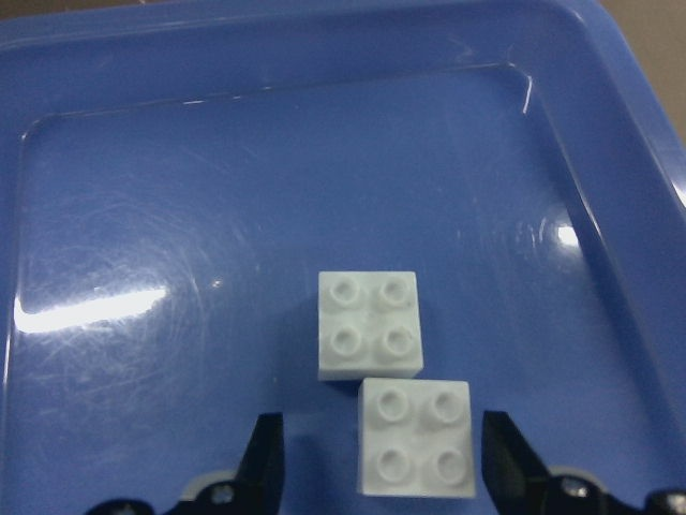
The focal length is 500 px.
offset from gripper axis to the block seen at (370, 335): left by 0.4 centimeters, then up by 3.3 centimeters
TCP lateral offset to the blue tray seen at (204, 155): left by 6.9 centimeters
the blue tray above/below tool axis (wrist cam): up by 9.4 centimeters
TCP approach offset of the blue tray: 5.3 centimeters
